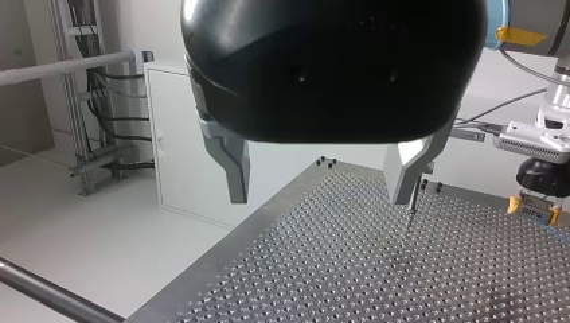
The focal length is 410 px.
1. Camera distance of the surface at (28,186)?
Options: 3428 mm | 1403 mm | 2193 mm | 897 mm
2193 mm
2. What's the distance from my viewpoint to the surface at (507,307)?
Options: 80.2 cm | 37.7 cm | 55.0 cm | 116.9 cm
55.0 cm
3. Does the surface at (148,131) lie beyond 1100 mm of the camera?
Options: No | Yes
Yes
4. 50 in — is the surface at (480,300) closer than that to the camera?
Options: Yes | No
Yes
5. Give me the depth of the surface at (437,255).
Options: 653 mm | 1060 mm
653 mm
